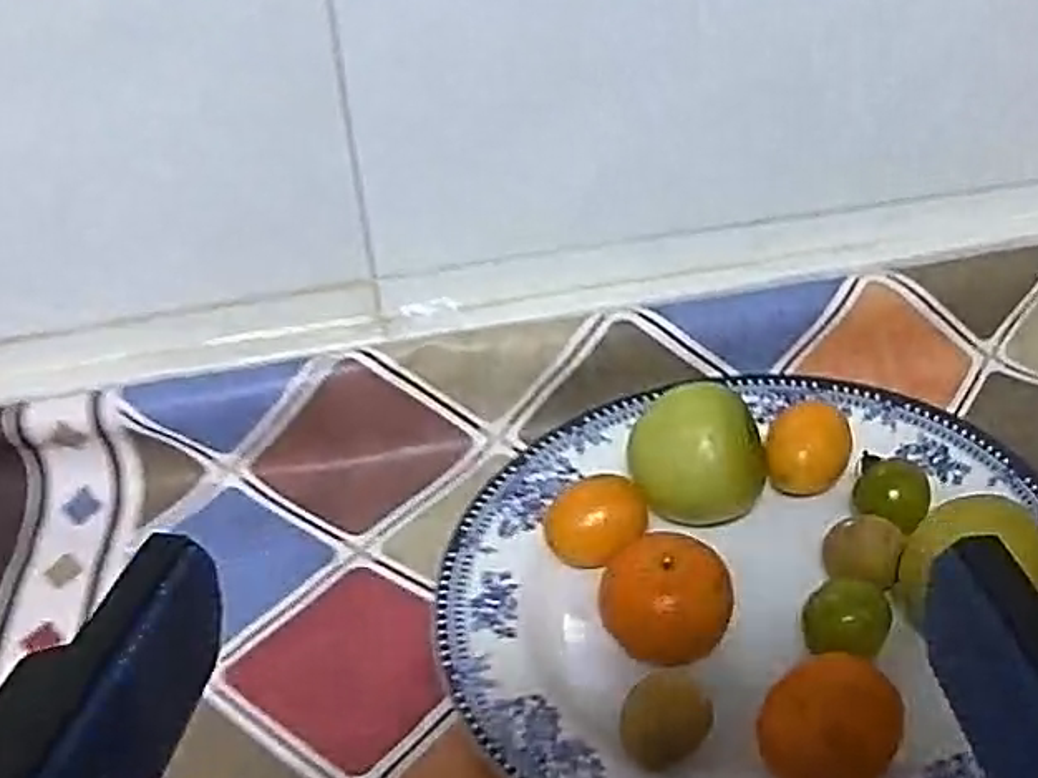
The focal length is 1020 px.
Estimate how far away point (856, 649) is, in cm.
28.6
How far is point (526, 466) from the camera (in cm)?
37.7
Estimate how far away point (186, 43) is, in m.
0.347
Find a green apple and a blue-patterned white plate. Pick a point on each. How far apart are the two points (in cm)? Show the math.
Green apple: at (698, 460), depth ≈ 33.8 cm
Blue-patterned white plate: at (533, 662), depth ≈ 30.1 cm
Difference in the image plane ≈ 8.0 cm
Depth difference = 33.8 − 30.1 = 3.7 cm
Straight-line distance = √(difference in the image plane² + depth difference²) = √(8.0² + 3.7²) = 8.8 cm
